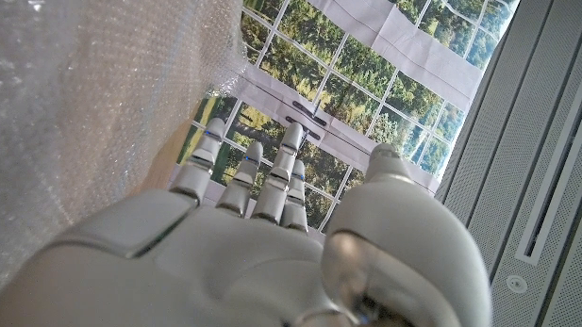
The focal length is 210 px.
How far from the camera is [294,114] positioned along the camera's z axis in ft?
2.10

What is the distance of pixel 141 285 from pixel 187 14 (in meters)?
0.38

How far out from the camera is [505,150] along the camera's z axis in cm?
119.4

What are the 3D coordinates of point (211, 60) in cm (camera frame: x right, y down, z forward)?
(-17.5, -20.9, 47.3)

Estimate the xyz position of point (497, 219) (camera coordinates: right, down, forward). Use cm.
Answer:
(111.1, 27.7, 109.9)

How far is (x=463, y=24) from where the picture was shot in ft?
2.32

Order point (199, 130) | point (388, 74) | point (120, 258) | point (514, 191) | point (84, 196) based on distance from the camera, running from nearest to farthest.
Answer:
point (120, 258)
point (84, 196)
point (199, 130)
point (388, 74)
point (514, 191)

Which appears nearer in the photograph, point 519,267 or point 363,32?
point 363,32

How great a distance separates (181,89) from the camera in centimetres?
41.9

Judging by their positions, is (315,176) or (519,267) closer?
(315,176)

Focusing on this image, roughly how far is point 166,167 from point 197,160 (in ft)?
1.54

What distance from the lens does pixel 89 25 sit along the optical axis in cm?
17.1

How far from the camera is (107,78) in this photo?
0.22m

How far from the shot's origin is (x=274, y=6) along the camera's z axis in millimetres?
611

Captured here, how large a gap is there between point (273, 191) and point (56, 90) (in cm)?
19.0

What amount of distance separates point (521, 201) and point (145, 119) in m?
1.58

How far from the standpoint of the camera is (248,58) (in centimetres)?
61.2

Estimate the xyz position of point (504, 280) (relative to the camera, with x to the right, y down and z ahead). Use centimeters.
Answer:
(103.3, 52.4, 98.2)

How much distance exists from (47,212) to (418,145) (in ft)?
2.67

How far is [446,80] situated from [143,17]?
0.82 m

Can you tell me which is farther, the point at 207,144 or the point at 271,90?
the point at 271,90

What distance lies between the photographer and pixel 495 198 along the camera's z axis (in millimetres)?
1142

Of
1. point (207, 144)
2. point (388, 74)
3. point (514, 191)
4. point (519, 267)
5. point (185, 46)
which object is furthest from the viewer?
point (514, 191)
